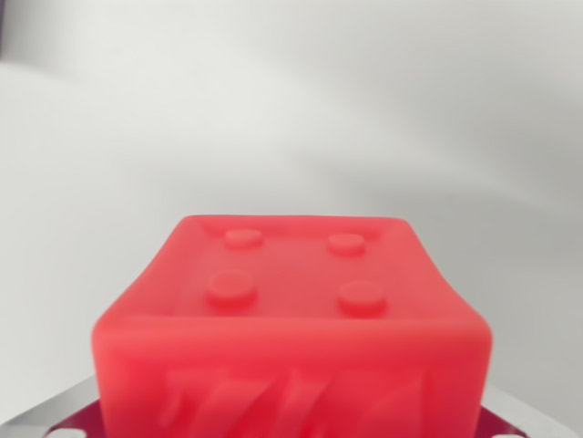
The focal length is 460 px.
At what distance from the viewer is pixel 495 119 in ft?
0.643

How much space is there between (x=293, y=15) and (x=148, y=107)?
2.79 inches

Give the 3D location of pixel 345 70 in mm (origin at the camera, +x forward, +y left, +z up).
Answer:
(190, -19, 62)

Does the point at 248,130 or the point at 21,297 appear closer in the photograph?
the point at 248,130

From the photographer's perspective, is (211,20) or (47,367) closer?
(211,20)

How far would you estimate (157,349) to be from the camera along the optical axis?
0.067 m

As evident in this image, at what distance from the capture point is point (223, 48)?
188mm

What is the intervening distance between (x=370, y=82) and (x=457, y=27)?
4.0cm

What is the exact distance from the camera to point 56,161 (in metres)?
0.201

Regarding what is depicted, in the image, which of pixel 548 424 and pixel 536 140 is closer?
pixel 548 424

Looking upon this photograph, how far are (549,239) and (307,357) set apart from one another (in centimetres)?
18.3

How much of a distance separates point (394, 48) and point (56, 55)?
5.40 inches

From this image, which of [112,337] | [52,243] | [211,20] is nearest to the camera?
[112,337]

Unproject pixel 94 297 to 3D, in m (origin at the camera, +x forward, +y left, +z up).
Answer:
(0.219, 0.096, -0.036)

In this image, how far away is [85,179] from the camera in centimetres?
20.3

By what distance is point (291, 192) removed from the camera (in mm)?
205

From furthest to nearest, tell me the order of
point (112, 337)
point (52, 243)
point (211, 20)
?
point (52, 243), point (211, 20), point (112, 337)

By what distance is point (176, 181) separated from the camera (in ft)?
0.667

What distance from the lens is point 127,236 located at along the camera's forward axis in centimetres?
21.1

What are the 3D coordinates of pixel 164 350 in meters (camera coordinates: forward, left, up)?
(0.067, 0.019, -0.019)

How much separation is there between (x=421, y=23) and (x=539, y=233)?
106 millimetres

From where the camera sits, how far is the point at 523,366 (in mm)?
230

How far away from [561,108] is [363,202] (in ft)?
0.298
